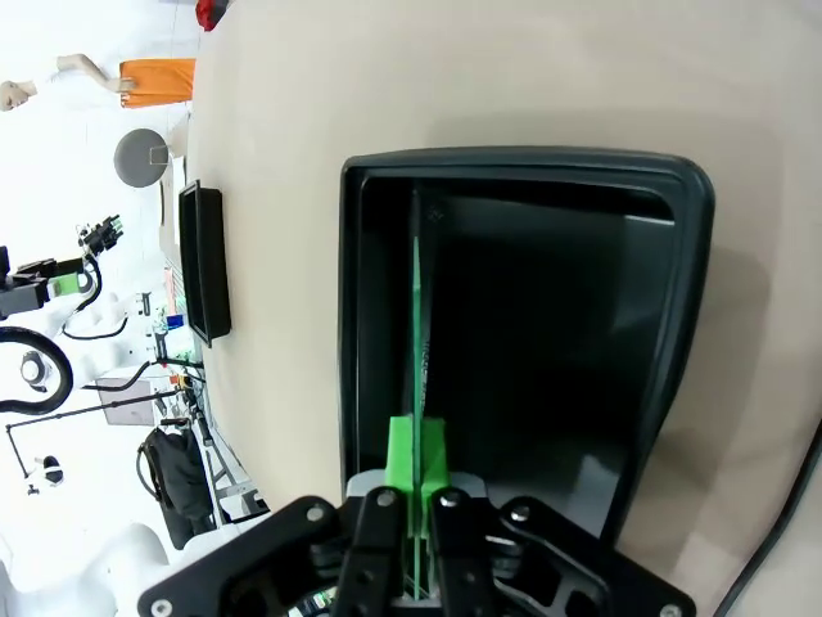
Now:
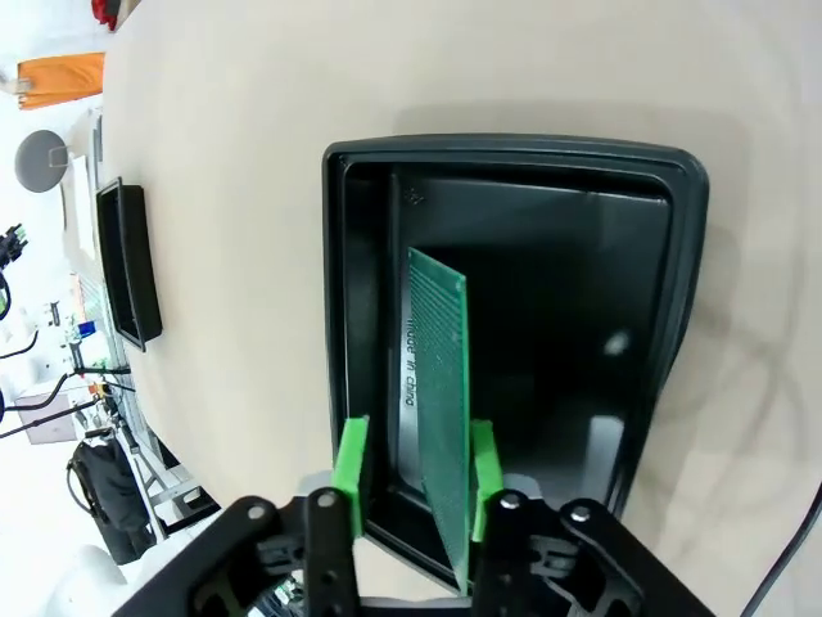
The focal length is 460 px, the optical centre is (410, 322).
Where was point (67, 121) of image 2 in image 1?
[169, 122]
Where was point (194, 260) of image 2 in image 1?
[258, 264]
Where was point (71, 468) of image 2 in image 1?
[142, 451]
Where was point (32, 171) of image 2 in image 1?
[132, 167]
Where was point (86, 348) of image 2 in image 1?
[172, 340]
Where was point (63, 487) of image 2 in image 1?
[132, 469]
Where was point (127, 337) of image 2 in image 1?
[198, 332]
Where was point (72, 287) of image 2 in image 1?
[165, 280]
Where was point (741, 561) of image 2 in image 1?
out of view
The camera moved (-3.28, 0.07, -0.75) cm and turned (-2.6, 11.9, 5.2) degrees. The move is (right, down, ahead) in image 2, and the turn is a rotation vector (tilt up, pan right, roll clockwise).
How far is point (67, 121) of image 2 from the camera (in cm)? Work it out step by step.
Same point in image 1: (169, 122)
Lens distortion: too large to triangulate
Estimated depth ≈ 219.1 cm
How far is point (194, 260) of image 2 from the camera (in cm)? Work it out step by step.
Same point in image 1: (258, 264)
Lens distortion: too large to triangulate
Estimated depth ≈ 35.5 cm
